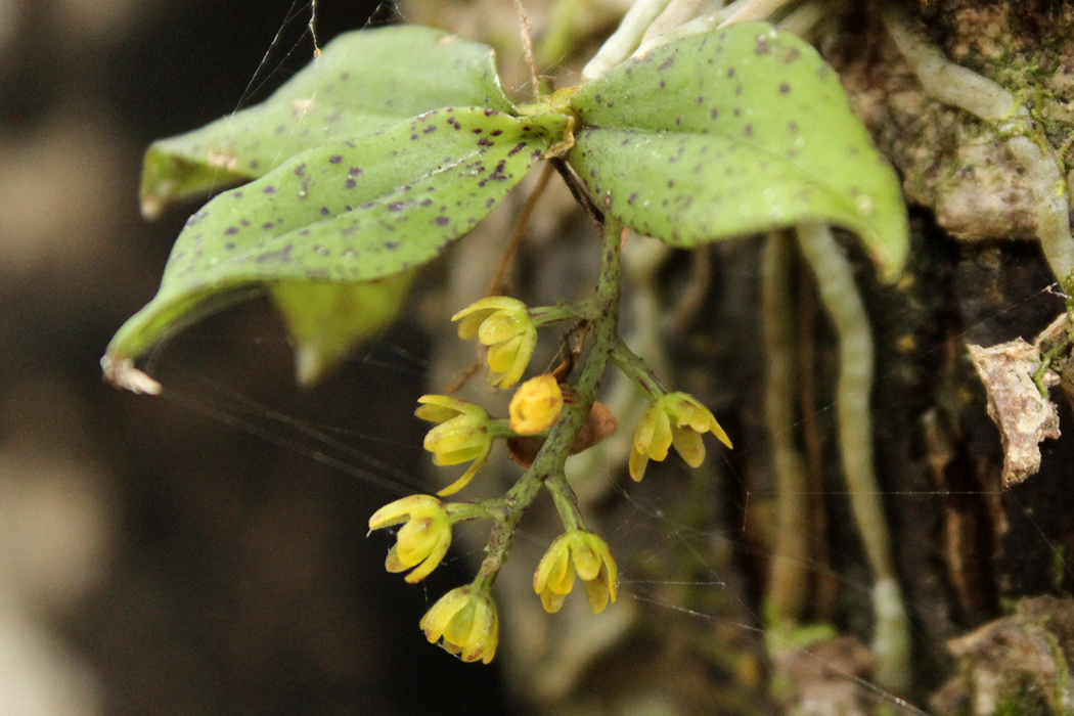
> Does the purple spotted leaf @ (342, 214) stretch wider than 2 cm?
no
> Determine the length of the purple spotted leaf @ (342, 214). Roughly is fine.
about 3 cm
> How long would a straight line from the dried leaf fragment @ (1016, 405) to the green stem @ (567, 419) be? Roughly is fine.
about 3 cm
> Give me the depth of the purple spotted leaf @ (342, 214). Roughly is fine.
about 5 cm
